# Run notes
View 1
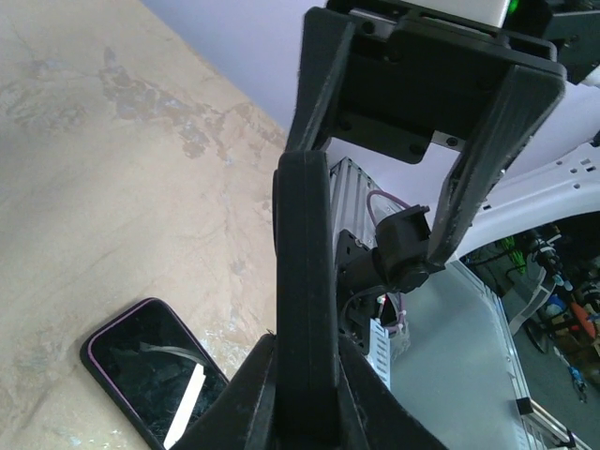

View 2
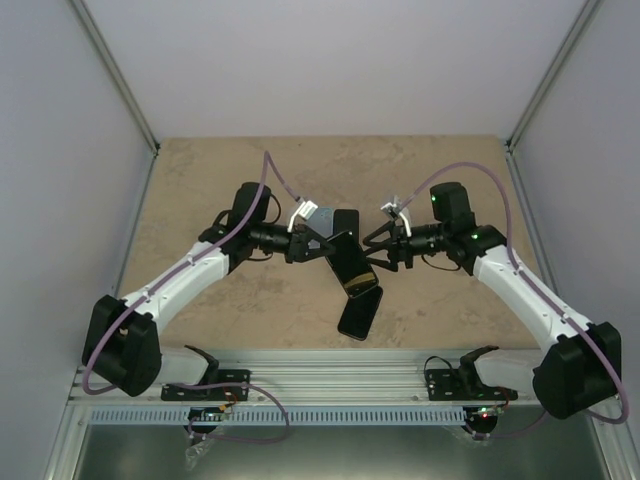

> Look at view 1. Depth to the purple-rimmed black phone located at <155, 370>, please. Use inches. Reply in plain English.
The depth is 11.0 inches.
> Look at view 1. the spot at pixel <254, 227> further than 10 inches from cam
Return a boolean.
true
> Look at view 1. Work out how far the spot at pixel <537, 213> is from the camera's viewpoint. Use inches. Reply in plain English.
Depth: 15.4 inches.
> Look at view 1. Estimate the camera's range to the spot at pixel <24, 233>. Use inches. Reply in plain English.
Maybe 11.0 inches.
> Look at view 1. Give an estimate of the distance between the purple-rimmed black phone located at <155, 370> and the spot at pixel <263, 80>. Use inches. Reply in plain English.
They're about 21.3 inches apart.
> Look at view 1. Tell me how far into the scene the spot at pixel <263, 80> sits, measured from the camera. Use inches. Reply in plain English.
The depth is 26.2 inches.
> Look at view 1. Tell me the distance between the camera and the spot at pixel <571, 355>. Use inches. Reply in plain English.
Maybe 154.4 inches.
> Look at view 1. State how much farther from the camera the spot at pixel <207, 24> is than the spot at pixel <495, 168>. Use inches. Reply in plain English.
About 19.3 inches further away.
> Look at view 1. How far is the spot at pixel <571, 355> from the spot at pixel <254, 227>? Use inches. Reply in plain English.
The distance is about 188.1 inches.
